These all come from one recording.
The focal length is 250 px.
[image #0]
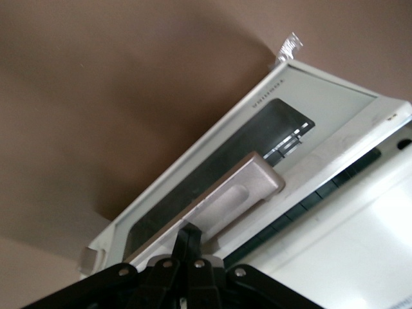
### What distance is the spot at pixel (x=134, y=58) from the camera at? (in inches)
Its depth is about 10 in.

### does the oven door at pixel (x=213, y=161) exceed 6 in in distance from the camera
Yes.

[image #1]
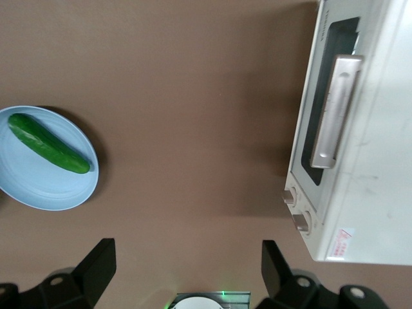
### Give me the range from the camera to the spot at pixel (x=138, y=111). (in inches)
Looks like 18 in.

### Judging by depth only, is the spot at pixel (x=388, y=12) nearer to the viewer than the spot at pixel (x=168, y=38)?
Yes.

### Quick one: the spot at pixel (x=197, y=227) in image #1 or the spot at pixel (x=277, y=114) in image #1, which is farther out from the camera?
The spot at pixel (x=197, y=227) in image #1 is further.

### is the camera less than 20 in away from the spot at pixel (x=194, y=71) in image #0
Yes.

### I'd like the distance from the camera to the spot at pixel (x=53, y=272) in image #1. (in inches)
25 in, roughly.

